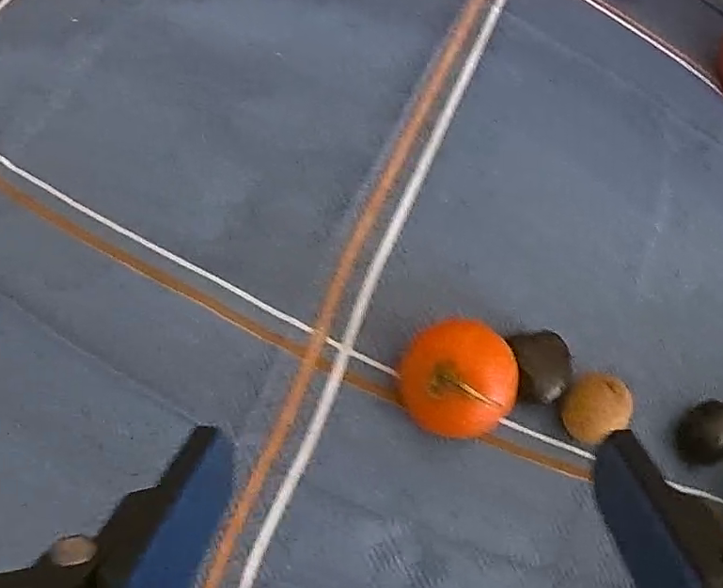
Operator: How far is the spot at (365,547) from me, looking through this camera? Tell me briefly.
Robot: About 0.172 m from the camera.
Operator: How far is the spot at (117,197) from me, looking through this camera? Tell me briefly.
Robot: About 0.186 m from the camera.
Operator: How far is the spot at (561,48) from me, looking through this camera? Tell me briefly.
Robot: About 0.246 m from the camera.
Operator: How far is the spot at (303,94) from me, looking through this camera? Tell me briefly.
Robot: About 0.212 m from the camera.
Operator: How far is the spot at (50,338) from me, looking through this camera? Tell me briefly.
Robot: About 0.168 m from the camera.
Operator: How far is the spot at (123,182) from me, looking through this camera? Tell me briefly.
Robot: About 0.188 m from the camera.
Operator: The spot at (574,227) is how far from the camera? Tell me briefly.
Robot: I'd estimate 0.219 m.
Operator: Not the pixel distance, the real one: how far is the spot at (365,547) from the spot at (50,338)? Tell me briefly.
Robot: I get 0.121 m.
